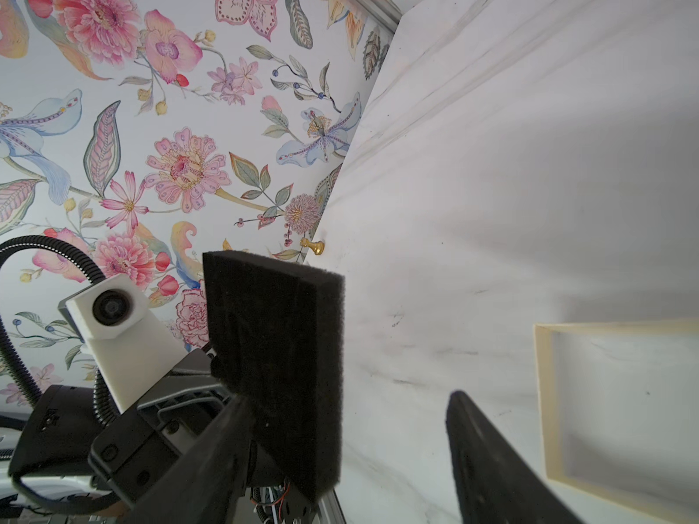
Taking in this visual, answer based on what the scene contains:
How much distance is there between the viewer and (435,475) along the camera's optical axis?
0.866 feet

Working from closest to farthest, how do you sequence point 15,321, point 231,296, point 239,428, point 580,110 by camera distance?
point 239,428 < point 231,296 < point 580,110 < point 15,321

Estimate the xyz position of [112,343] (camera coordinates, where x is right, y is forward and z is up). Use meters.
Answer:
(-0.146, 0.179, -0.047)

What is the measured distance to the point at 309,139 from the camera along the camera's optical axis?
0.658 metres

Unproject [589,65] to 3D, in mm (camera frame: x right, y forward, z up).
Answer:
(206, 249, 157)

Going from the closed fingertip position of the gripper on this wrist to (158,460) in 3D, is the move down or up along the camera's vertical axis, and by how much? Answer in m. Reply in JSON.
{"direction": "down", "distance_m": 0.058}

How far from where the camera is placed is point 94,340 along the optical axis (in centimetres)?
17.3

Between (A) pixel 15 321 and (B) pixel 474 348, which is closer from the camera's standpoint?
(B) pixel 474 348

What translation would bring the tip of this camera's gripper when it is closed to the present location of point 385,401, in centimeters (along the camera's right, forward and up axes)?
(4.1, 24.0, -9.9)

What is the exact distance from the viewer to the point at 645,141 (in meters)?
0.204

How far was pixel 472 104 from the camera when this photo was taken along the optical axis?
35.5 cm

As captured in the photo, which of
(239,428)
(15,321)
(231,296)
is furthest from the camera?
(15,321)

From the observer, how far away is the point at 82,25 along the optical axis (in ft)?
1.499

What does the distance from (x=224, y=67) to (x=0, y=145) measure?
0.380 m

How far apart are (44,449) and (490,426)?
0.930 feet

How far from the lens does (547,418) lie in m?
0.207

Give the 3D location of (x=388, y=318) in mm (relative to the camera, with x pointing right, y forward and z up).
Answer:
(48, 373, -66)

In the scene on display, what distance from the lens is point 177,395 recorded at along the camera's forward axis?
0.167 meters

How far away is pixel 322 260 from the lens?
0.586 m

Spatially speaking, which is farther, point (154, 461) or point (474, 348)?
point (474, 348)

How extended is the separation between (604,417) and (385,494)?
0.694 ft

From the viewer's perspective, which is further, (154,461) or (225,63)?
(225,63)

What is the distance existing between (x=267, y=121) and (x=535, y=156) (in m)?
0.523

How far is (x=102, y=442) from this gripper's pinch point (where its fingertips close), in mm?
157

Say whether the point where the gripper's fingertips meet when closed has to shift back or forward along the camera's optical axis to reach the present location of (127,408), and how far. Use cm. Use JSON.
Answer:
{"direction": "forward", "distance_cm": 8.4}

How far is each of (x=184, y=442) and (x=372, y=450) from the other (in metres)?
0.224

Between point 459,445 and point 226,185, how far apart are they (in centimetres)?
63.6
